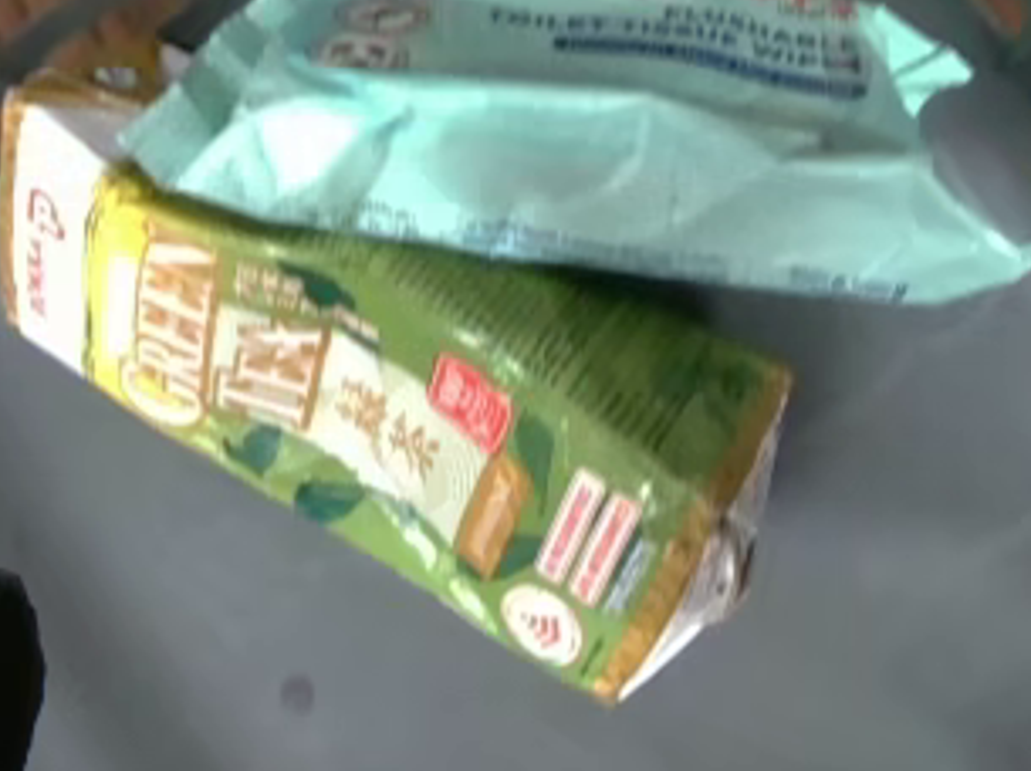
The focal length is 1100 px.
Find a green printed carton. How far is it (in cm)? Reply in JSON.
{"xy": [488, 414], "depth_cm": 16.9}
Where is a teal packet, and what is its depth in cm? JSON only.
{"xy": [508, 96], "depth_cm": 15.7}
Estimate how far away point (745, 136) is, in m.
0.155
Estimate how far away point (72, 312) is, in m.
0.191
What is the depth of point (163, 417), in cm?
19.9
